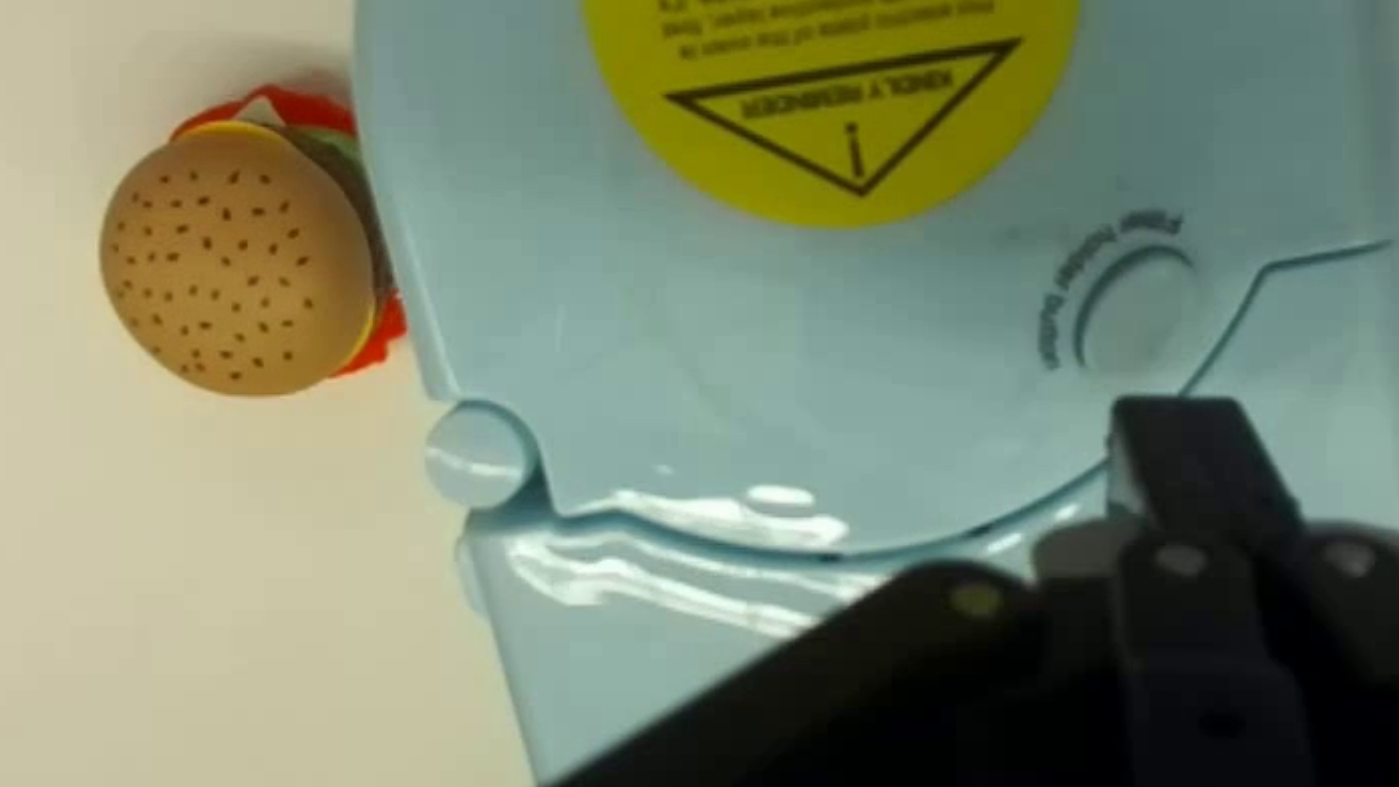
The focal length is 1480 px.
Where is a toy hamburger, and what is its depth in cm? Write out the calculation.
Location: (252, 296)
Edge pixels: (205, 111), (277, 392)
Span in the image = √((277 − 205)² + (392 − 111)²) = 290 px
Physical span ≈ 7.1 cm
Depth = focal length × physical span / span in the image = 1480 × 7.1 / 290 = 36.2 cm
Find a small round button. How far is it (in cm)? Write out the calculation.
Location: (1138, 306)
Edge pixels: (1095, 372), (1172, 249)
Span in the image = √((1172 − 1095)² + (372 − 249)²) = 145 px
Physical span ≈ 2.0 cm
Depth = focal length × physical span / span in the image = 1480 × 2.0 / 145 = 20.4 cm
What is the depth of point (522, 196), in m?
0.20
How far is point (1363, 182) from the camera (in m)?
0.20
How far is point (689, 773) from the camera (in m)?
0.10
